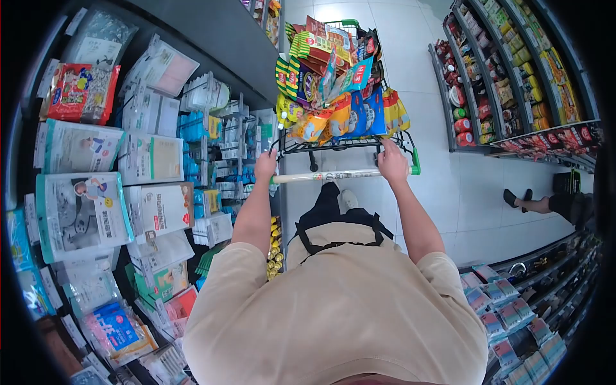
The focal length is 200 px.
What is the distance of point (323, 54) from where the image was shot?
2.157ft

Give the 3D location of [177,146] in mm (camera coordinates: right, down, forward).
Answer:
(-551, -189, 672)

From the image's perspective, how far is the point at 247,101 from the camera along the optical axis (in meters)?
1.175

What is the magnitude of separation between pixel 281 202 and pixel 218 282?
1267 millimetres

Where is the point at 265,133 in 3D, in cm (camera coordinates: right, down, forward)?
(-33.5, -45.2, 144.4)

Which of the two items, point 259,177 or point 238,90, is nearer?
point 259,177

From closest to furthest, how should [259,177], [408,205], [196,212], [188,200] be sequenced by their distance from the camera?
[408,205] < [259,177] < [188,200] < [196,212]

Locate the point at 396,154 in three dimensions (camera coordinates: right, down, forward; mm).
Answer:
(264, -113, 548)

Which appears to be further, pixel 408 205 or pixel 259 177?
pixel 259 177

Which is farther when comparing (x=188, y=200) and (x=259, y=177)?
(x=188, y=200)

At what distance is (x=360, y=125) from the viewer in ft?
2.164

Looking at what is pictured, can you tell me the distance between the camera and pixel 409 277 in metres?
0.287

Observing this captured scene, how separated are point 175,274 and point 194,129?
2.212ft

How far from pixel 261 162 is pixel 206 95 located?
1.750 feet

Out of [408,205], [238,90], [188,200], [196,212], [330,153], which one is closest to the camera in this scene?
[408,205]

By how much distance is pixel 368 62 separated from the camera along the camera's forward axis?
569 millimetres

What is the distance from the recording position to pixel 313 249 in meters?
0.514

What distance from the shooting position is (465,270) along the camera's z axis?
52.43 inches

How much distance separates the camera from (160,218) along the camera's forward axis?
560 millimetres

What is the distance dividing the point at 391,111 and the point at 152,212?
3.022 feet

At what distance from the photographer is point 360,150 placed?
1.490m

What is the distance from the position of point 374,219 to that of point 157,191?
2.630 ft

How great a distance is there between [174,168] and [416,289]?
0.851m
